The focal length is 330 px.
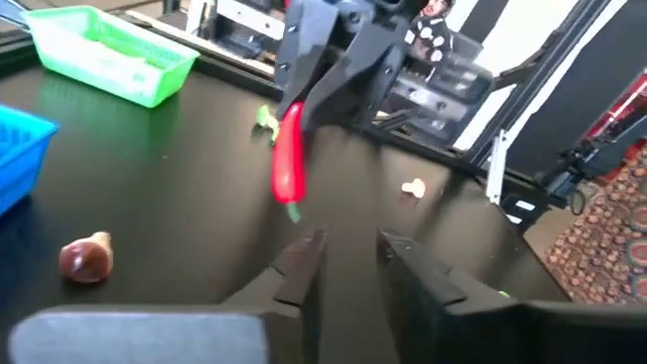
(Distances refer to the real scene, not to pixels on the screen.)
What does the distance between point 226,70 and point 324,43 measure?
1.462 ft

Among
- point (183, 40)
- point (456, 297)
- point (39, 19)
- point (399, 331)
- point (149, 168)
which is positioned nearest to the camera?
point (456, 297)

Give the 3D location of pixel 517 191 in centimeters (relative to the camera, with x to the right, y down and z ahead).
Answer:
(43.2, 1.6, 73.5)

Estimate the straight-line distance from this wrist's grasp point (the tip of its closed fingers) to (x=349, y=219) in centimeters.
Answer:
27.6

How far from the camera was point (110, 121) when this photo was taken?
1.141ft

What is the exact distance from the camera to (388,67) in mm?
188

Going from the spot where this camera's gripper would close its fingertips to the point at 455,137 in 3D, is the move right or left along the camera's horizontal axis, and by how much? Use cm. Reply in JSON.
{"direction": "right", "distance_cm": 7.5}

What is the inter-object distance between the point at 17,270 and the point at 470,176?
704mm

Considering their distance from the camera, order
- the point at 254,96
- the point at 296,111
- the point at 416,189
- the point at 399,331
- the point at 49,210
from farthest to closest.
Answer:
the point at 254,96, the point at 416,189, the point at 49,210, the point at 296,111, the point at 399,331

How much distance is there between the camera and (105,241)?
0.219 m

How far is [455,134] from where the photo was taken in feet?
0.699

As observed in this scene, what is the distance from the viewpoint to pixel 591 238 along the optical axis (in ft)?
5.627

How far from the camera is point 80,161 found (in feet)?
0.942

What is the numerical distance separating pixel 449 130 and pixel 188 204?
22.9cm

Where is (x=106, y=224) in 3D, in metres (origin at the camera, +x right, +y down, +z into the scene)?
(-0.166, 0.031, 0.247)

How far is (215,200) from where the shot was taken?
31.7cm

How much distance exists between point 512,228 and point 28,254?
0.621 m

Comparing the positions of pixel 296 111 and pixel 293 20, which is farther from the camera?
pixel 293 20

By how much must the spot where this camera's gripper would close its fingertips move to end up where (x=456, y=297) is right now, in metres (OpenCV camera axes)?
(0.015, 0.002, -0.048)

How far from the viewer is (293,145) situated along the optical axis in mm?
149

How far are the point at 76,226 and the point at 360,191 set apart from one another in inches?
12.33

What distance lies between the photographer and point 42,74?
365 millimetres

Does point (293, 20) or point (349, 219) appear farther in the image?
point (349, 219)

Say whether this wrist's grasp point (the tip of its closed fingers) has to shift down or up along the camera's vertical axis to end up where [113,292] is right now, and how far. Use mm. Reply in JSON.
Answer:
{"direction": "down", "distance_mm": 50}

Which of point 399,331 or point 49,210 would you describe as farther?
point 49,210

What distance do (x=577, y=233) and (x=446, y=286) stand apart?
2.230m

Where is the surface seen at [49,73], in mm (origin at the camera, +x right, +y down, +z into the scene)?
(-318, -128, 372)
